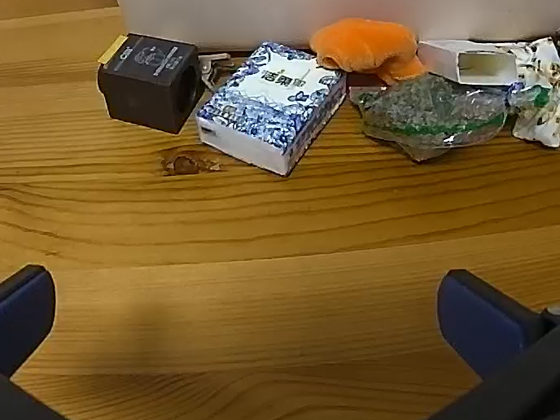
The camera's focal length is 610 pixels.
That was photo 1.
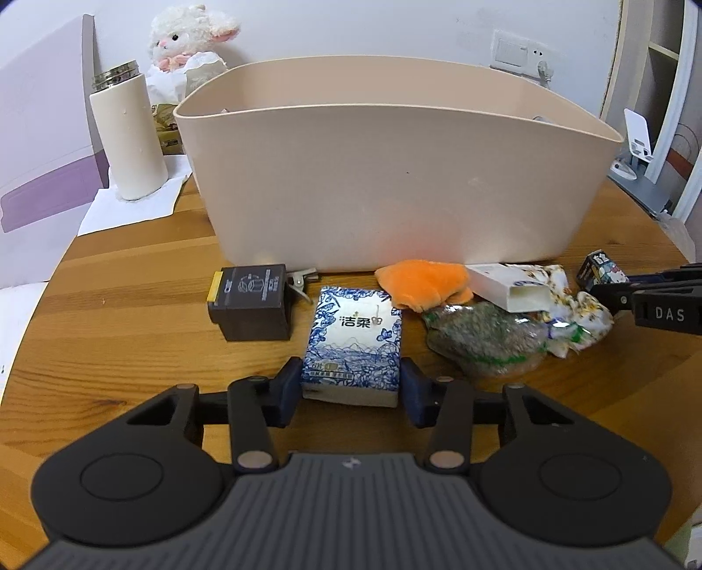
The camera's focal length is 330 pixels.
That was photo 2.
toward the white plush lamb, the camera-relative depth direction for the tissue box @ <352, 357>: farther
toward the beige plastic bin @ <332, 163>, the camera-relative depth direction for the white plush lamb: closer
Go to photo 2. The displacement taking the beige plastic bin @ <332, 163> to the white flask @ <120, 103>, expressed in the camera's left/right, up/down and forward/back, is 8.5 in to the left, 4.7 in up and 3.0 in forward.
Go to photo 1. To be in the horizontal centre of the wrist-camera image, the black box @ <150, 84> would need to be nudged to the right.
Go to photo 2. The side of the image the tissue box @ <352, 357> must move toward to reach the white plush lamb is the left.
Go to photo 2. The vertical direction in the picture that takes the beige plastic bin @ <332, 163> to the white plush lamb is up.
